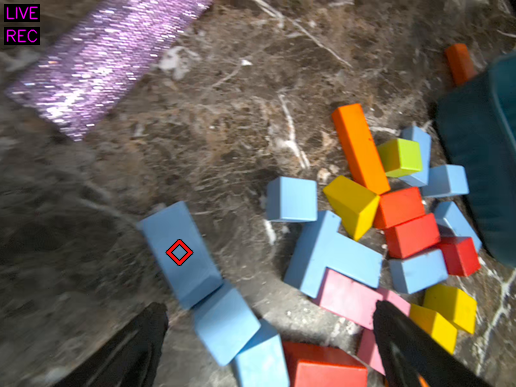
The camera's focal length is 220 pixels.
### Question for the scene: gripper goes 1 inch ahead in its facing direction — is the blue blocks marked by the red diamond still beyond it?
yes

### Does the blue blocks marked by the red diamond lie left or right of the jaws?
left

